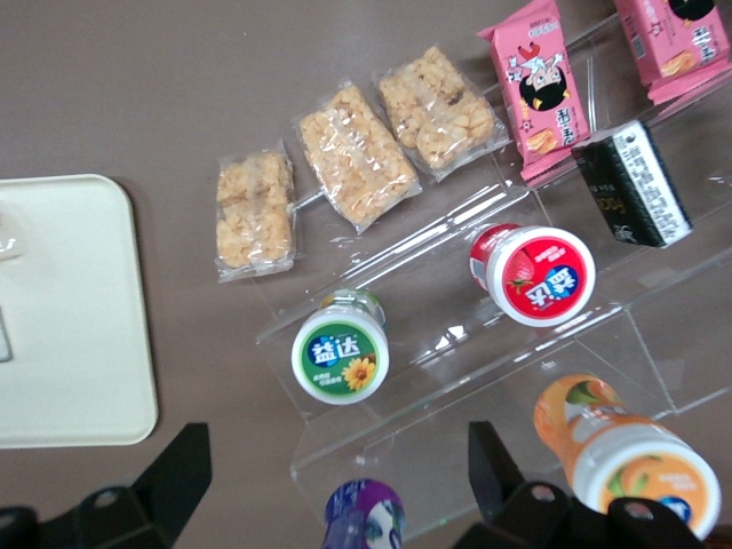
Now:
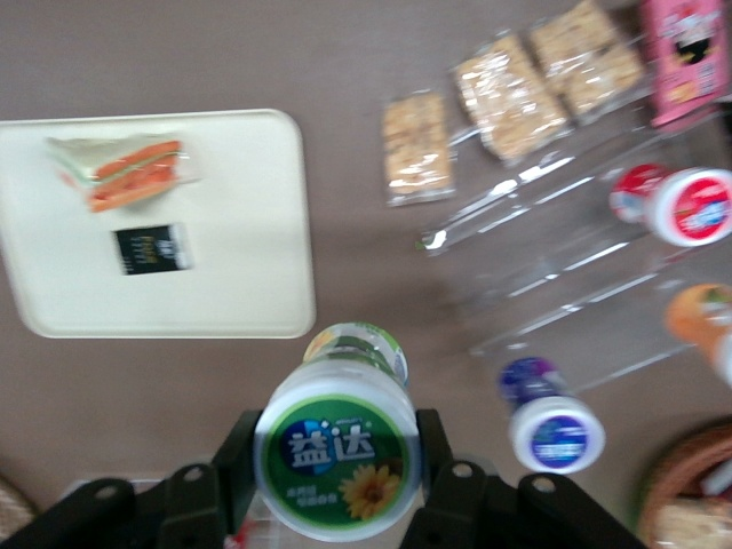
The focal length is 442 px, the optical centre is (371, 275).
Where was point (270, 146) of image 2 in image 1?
[100, 216]
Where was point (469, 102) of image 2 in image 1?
[314, 160]
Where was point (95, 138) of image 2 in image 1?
out of view
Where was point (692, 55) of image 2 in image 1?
[540, 100]
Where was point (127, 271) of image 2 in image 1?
out of view
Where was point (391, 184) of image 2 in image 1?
[221, 256]
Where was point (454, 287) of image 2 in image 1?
hidden
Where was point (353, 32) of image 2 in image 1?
[188, 89]
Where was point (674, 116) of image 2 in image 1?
[540, 168]
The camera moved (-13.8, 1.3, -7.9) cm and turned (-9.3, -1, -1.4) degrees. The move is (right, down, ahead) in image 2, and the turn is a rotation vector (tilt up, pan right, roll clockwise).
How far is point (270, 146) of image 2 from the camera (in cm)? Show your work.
In image 1: (100, 216)
Lens distortion: small
With the camera's turn undone = (100, 216) rotated by (9.3, 1, 1.4) degrees = (103, 135)
Disparity in x = 103 - 270 = -167 px
Pixels from centre = 103 - 371 = -268 px
Depth = (focal length × move right - pixels from centre × move ahead) / disparity = (442 × (-13.8) - (-268) × (-7.9)) / (-167) = (-6099.6 - 2117.2) / (-167) = -8216.8 / (-167) = 49.2 cm
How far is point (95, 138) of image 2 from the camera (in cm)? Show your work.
In image 1: out of view, so can't triangulate
Depth by eye ≈ 49.0 cm
